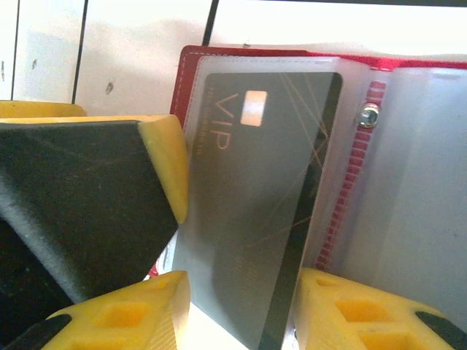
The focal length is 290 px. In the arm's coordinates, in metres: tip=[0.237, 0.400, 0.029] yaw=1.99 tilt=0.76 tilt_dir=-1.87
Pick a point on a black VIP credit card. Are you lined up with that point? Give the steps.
Black VIP credit card: pixel (265, 123)
Where the gripper would land if it went straight down: (242, 282)
Offset right in the picture ≈ 0.010 m
Offset up in the picture ≈ 0.051 m
Picture right, in the arm's axes = (cos(yaw), sin(yaw)) = (cos(1.99), sin(1.99)) = (-0.407, 0.913)
Picture up, in the arm's axes = (-sin(yaw), cos(yaw)) = (-0.913, -0.407)
Move = offset right × picture right + offset up × picture up = 0.010 × (-0.407, 0.913) + 0.051 × (-0.913, -0.407) = (-0.051, -0.012) m
Goal = tip + move = (0.237, 0.400) + (-0.051, -0.012) = (0.186, 0.388) m
Length of the move = √((-0.051)² + (-0.012)²) = 0.052 m
Lined up (within 0.02 m)? 0.052 ≥ 0.02, so no
